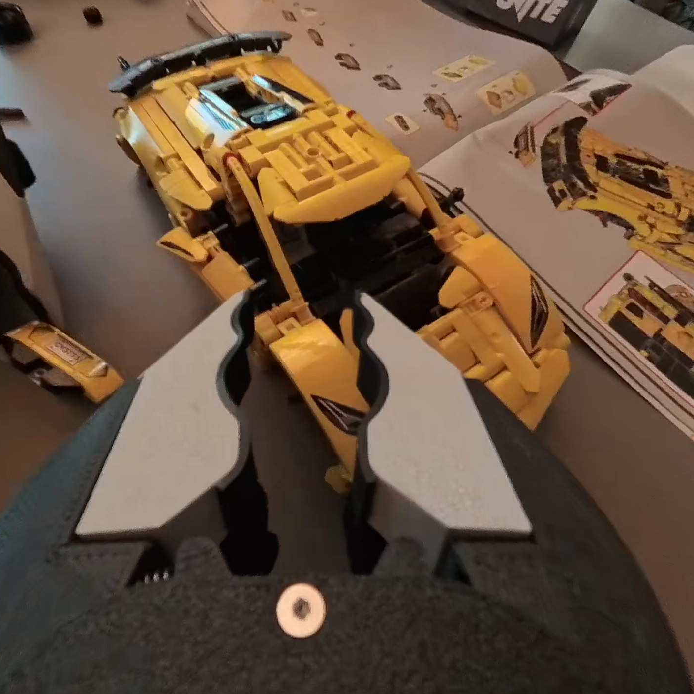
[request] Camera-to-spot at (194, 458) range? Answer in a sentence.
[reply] The spot at (194, 458) lies at roughly 0.072 meters from the camera.
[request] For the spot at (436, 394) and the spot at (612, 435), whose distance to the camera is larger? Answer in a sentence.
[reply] Checking the spot at (436, 394) against the spot at (612, 435), the farther from the camera turns out to be the spot at (612, 435).
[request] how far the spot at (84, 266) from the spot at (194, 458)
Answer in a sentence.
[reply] The distance of the spot at (84, 266) from the spot at (194, 458) is about 0.188 meters.
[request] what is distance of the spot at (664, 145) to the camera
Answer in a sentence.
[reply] As far as I can tell, the spot at (664, 145) is 0.285 meters from the camera.
